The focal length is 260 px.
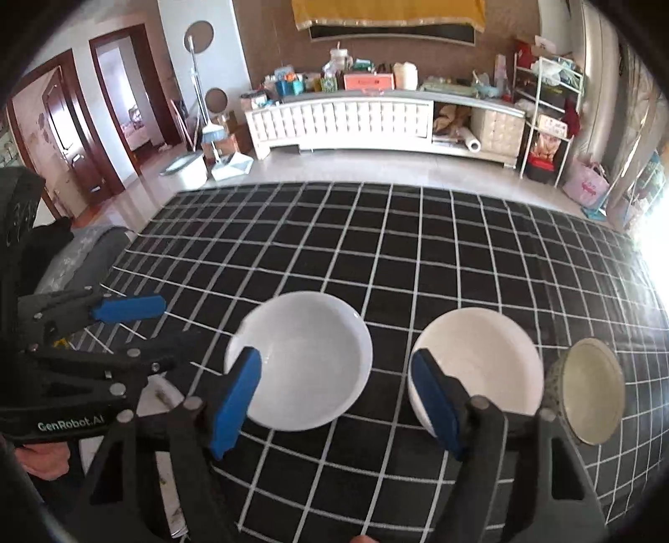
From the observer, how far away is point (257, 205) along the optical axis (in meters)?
0.415

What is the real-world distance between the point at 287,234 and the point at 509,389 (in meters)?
0.327

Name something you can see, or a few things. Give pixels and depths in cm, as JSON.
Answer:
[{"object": "checked cloth", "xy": [418, 251], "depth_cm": 30.6}, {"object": "white plate", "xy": [301, 359], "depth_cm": 21.8}]

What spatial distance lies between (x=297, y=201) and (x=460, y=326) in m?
0.322

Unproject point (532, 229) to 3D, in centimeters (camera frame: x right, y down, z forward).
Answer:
(31.6, -8.6, 31.1)

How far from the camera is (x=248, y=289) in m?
0.300

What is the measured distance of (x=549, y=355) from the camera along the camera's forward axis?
196 millimetres

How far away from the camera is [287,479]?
0.166 metres

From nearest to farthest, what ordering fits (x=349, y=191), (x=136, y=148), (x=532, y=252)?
(x=532, y=252), (x=349, y=191), (x=136, y=148)

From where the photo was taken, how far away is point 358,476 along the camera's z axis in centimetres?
16.4

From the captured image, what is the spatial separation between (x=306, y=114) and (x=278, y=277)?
1405 mm

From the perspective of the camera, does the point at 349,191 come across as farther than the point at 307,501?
Yes

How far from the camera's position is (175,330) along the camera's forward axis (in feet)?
0.894

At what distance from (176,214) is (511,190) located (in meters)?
1.522

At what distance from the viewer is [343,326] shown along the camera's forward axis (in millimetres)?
205

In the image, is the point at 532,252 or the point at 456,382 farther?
the point at 532,252

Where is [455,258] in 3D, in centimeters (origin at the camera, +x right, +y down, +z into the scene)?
(15.0, -3.0, 29.3)

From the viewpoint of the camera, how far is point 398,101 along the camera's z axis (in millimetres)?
1119
